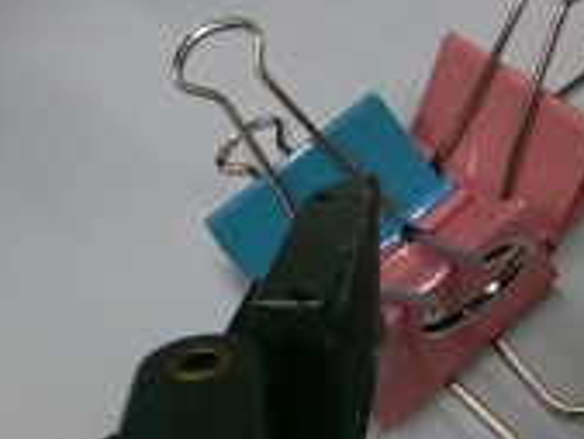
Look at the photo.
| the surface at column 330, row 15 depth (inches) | 7.8 |
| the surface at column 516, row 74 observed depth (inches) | 5.3 |
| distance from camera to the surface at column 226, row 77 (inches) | 7.8 |
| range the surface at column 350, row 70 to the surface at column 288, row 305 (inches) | 4.7 |
